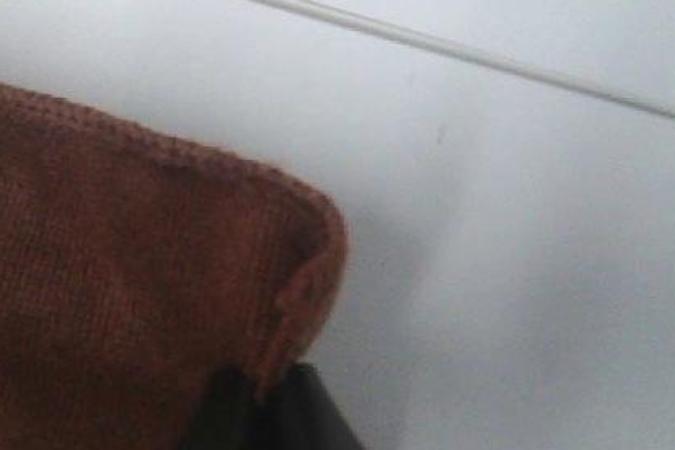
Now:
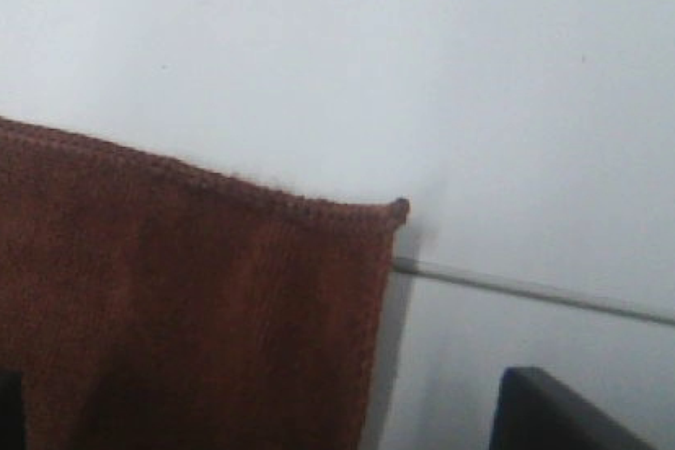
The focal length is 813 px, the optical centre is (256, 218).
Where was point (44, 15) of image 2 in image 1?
out of view
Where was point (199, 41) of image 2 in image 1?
out of view
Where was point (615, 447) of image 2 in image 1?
on the gripper
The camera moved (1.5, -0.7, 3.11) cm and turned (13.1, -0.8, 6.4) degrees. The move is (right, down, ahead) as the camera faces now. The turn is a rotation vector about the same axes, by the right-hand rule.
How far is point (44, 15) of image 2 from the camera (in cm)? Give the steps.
In image 1: out of view, so can't triangulate
Estimated depth ≈ 18.0 cm
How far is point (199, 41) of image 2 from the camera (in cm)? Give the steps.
In image 1: out of view, so can't triangulate
Estimated depth ≈ 17.3 cm
